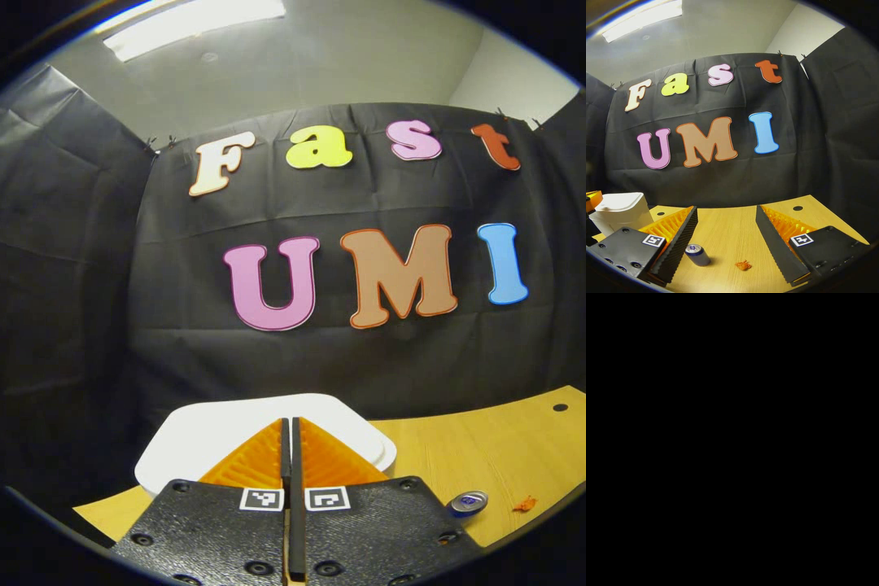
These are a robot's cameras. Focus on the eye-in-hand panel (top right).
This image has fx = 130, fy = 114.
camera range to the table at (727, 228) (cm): 51.7
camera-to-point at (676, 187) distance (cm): 79.6
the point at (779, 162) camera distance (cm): 80.3
